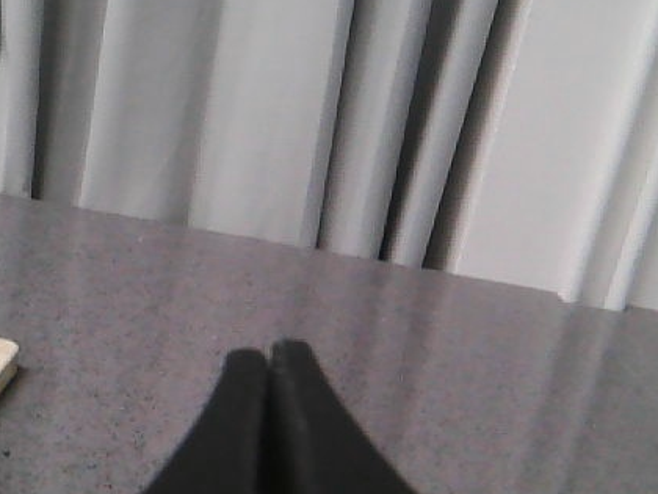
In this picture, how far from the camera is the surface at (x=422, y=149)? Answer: 31.0in
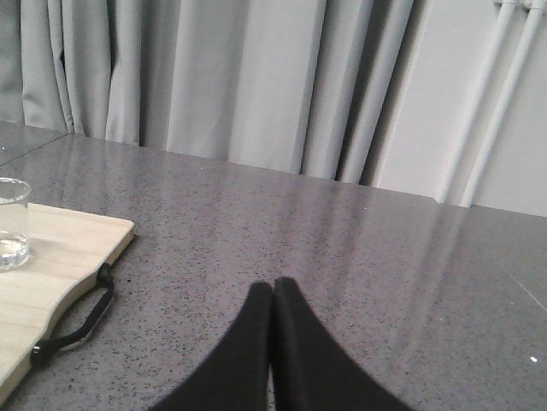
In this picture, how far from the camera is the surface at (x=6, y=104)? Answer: 29.0in
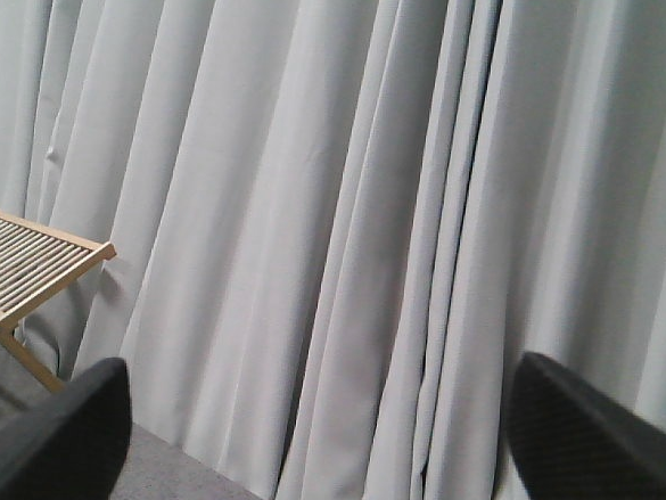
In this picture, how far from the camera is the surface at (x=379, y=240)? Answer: 27.4in
